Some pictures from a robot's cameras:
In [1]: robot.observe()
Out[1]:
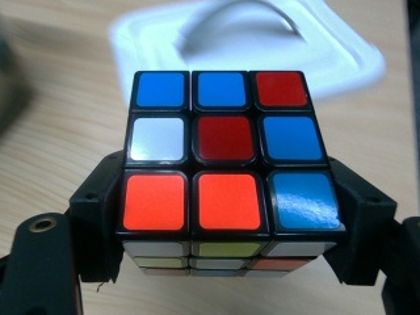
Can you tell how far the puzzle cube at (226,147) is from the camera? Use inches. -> About 3.2 inches.
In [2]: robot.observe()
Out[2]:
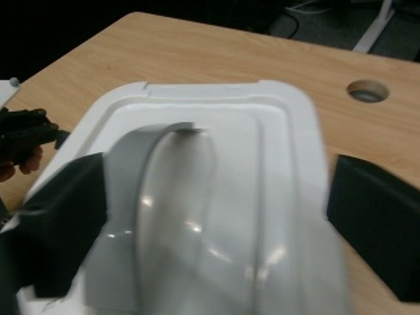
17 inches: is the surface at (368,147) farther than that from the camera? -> No.
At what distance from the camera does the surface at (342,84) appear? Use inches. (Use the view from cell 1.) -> About 10.6 inches.
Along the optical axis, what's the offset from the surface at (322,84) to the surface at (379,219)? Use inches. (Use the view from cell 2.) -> About -13.1 inches.
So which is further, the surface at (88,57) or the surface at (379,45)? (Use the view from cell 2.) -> The surface at (379,45).
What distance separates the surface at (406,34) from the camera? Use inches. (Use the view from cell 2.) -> About 59.5 inches.
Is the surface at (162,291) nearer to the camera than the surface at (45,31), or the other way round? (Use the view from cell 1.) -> The surface at (162,291).
